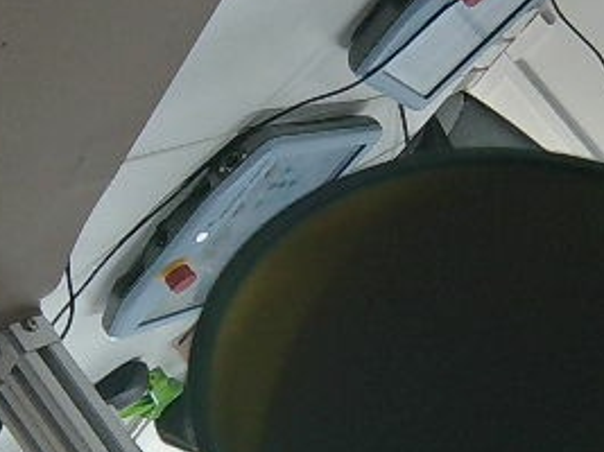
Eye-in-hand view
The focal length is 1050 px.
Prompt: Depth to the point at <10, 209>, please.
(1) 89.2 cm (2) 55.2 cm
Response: 2

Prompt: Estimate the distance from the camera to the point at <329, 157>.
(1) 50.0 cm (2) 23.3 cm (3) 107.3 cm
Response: 3

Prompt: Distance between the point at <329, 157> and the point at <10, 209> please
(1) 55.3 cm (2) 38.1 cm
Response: 1

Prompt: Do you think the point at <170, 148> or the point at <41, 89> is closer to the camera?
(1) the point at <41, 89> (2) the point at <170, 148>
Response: 1

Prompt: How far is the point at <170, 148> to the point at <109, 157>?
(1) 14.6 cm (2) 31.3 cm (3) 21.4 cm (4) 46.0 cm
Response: 2

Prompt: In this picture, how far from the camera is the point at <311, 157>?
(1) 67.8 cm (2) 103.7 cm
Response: 2

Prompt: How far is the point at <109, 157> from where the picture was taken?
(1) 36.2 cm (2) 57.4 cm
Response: 2

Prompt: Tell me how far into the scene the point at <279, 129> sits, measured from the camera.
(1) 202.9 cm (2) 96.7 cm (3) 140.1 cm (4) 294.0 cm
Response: 2

